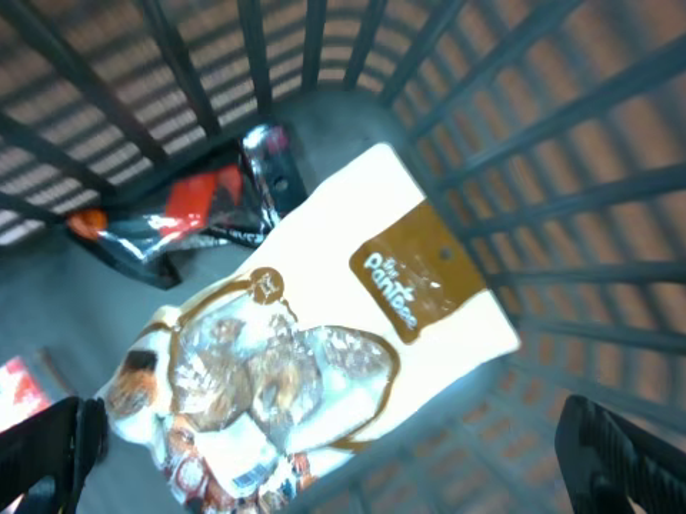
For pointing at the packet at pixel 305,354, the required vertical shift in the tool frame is down.
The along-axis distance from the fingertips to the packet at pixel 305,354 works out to 15.3 centimeters.
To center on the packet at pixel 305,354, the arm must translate left.
